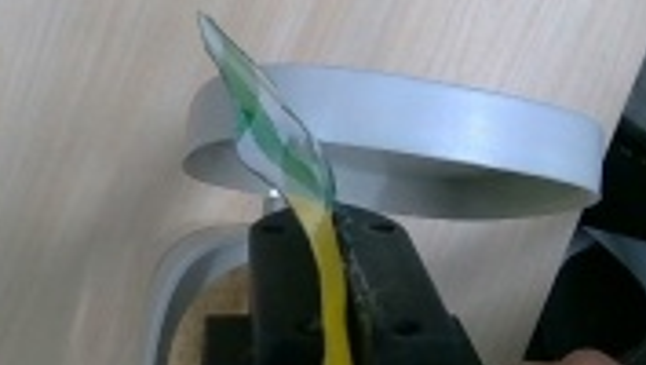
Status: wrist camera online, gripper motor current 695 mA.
**Question:** What depth would a depth sensor at the camera report for point (614, 319)?
**Answer:** 0.380 m

**Question:** Which sits in front relative to the camera, point (330, 275) or the spot at (428, 129)?
**Answer:** Point (330, 275)

**Question:** the depth at point (622, 315)?
**Answer:** 0.381 m

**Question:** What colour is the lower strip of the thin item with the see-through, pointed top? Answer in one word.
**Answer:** Yellow

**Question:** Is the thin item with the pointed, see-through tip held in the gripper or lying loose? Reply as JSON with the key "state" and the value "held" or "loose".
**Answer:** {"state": "held"}

**Question:** Pick the nearer of point (428, 31) and point (447, 144).
**Answer:** Point (447, 144)

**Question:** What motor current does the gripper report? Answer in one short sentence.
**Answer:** The gripper motor current is 695 mA.

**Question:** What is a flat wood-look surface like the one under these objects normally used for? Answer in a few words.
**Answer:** Putting things on

